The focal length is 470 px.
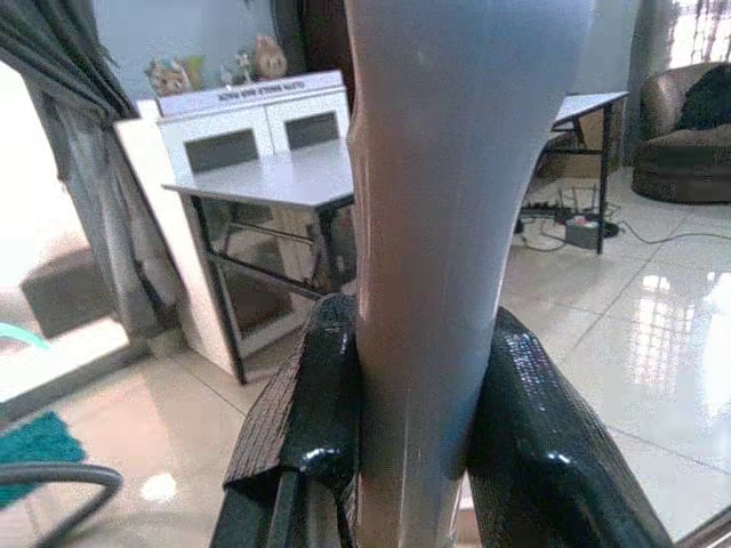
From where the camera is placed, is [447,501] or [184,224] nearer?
[447,501]

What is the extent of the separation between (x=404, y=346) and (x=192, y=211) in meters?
1.232

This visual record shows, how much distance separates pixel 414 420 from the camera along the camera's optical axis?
0.068 m

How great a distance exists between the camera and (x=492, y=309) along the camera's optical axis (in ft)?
0.208

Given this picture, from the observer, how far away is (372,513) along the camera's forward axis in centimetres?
8.4

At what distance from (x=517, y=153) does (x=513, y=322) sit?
0.037 m

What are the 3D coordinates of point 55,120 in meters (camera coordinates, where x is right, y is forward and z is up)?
(-0.869, 1.283, 0.425)

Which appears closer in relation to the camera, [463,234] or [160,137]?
[463,234]

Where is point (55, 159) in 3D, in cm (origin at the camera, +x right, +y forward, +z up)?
(-88.1, 130.0, 32.1)

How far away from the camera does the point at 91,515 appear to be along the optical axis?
38.87 inches

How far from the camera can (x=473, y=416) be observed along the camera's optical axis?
0.232ft

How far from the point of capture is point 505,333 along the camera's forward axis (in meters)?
0.073

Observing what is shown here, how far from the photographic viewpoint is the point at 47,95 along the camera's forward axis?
125.0 cm

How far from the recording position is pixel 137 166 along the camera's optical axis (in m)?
1.321

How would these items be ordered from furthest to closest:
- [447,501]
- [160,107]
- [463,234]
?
1. [160,107]
2. [447,501]
3. [463,234]

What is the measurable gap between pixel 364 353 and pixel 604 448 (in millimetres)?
33

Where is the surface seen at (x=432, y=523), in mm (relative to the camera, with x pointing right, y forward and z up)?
(12, 85, -46)

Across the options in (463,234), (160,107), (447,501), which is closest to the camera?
(463,234)

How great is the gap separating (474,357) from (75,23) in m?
1.514

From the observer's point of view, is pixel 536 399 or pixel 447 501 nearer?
pixel 536 399

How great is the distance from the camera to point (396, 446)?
0.072m

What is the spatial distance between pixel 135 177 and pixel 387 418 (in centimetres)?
149.1

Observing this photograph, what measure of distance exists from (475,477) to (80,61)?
1.515m
